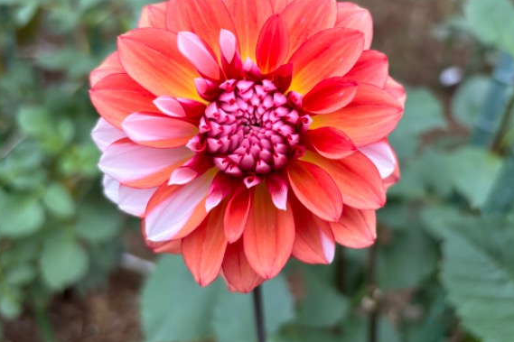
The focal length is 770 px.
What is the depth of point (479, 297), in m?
0.38
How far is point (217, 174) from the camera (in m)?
0.27
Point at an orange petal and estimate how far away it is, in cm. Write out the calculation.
Pixel: (267, 235)
Endpoints: (263, 183), (270, 277)
Size in the image = √((270 − 263)² + (277 − 183)²) = 94 px
Actual size ≈ 3.2 cm
Depth = focal length × actual size / size in the image = 770 × 3.2 / 94 = 26.2 cm
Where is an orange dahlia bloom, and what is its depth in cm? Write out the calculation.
Pixel: (249, 125)
Endpoints: (141, 23), (369, 244)
Size in the image = √((369 − 141)² + (244 − 23)²) = 318 px
Actual size ≈ 11.0 cm
Depth = focal length × actual size / size in the image = 770 × 11.0 / 318 = 26.6 cm
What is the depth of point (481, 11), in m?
0.45
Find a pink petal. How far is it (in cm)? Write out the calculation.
Pixel: (141, 163)
Endpoints: (98, 163), (191, 156)
Size in the image = √((191 − 98)² + (163 − 156)²) = 93 px
Actual size ≈ 3.1 cm
Depth = focal length × actual size / size in the image = 770 × 3.1 / 93 = 25.7 cm
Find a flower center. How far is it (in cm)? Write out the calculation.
Pixel: (253, 127)
Endpoints: (201, 133), (311, 121)
Size in the image = √((311 − 201)² + (133 − 121)²) = 111 px
Actual size ≈ 3.8 cm
Depth = focal length × actual size / size in the image = 770 × 3.8 / 111 = 26.4 cm
